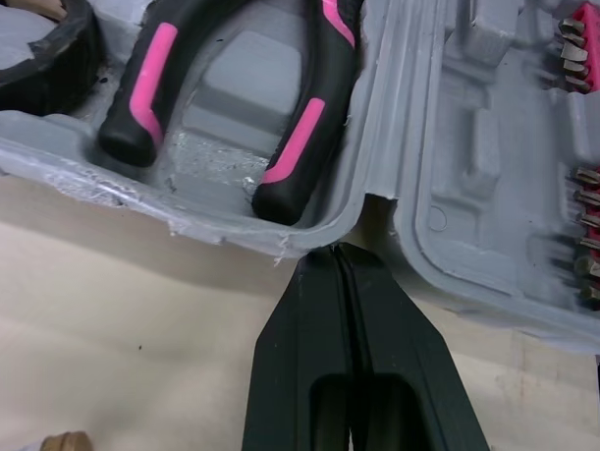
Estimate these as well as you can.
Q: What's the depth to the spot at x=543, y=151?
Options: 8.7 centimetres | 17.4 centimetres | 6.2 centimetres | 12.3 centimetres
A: 12.3 centimetres
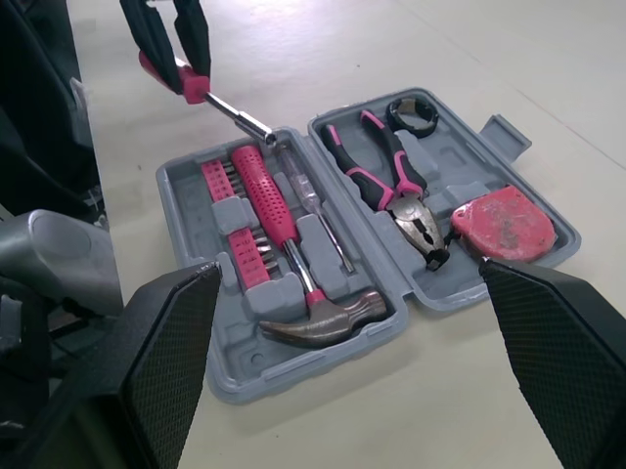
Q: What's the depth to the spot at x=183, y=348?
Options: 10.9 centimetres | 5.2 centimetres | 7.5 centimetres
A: 7.5 centimetres
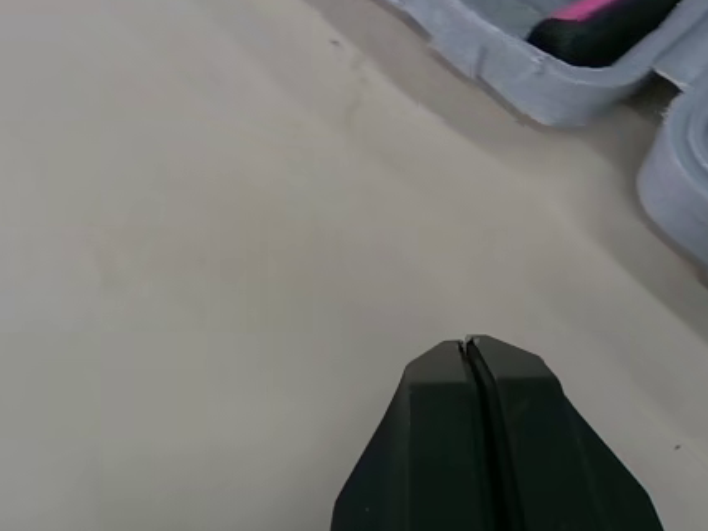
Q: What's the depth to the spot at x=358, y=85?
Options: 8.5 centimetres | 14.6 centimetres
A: 14.6 centimetres
